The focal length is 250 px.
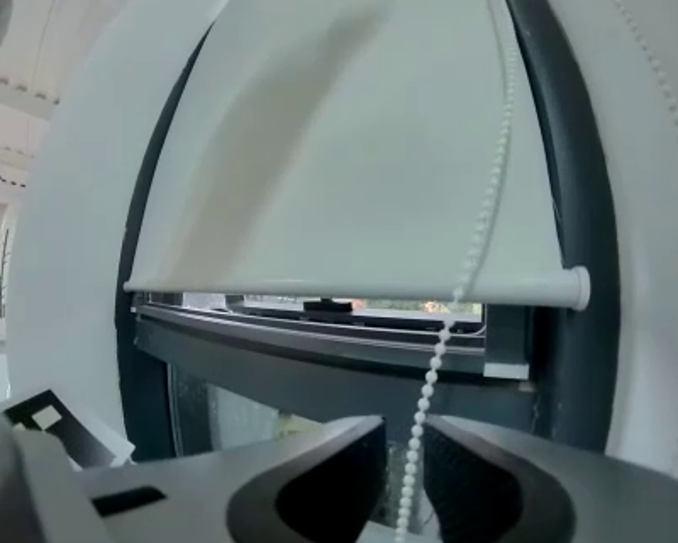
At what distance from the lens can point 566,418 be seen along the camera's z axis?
9.3 cm

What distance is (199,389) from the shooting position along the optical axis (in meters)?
0.617

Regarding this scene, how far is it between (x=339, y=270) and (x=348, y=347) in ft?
0.225

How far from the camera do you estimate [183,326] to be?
38.5 cm

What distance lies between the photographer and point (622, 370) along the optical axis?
0.254 feet

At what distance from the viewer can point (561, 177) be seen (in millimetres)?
118

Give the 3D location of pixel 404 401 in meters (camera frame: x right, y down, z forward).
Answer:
(0.053, 0.113, 0.200)

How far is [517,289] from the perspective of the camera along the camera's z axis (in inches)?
4.73

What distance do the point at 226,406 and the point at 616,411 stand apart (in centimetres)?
74.2

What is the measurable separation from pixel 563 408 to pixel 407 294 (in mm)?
122

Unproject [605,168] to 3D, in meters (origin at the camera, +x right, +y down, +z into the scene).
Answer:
(0.159, -0.070, 0.099)

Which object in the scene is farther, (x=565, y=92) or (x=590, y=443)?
(x=565, y=92)

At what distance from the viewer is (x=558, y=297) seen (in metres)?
0.107

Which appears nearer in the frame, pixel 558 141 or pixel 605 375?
pixel 605 375

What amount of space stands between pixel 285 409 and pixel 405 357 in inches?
6.45

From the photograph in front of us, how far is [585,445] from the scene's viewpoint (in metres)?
0.082

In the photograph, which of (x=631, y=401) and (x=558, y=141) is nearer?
(x=631, y=401)

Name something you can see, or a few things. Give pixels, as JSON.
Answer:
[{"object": "bead cord", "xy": [433, 370]}]
